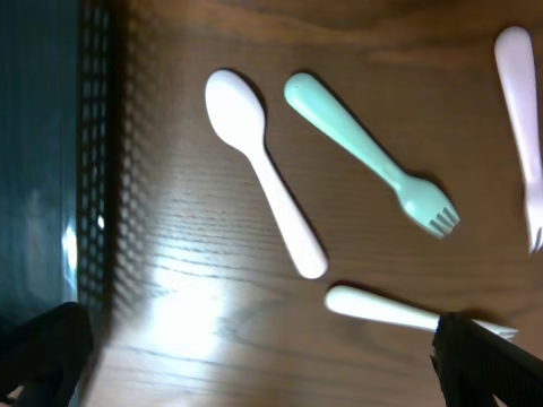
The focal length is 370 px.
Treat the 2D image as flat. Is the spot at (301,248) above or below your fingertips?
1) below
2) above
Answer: 2)
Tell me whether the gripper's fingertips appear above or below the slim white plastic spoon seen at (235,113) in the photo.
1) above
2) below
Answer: 2)
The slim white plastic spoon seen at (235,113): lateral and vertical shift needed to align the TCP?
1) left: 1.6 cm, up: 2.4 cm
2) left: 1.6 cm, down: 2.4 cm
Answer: 1)
